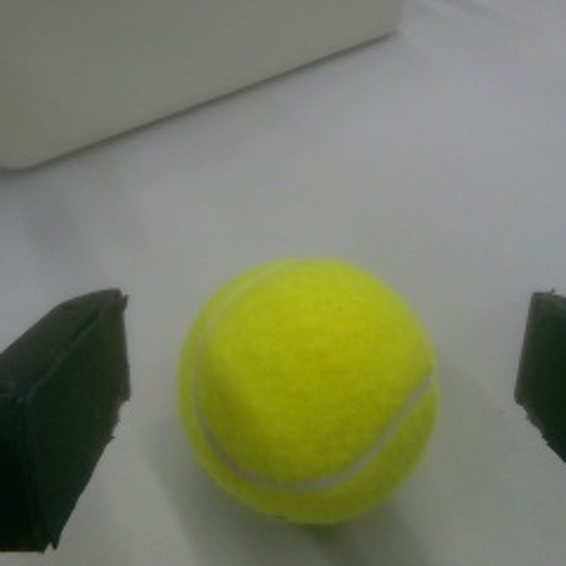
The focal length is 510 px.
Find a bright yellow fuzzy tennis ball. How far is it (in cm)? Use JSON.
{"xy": [307, 397], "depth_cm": 10.4}
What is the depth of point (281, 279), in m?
0.12
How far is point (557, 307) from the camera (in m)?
0.09
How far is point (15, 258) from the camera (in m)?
0.22
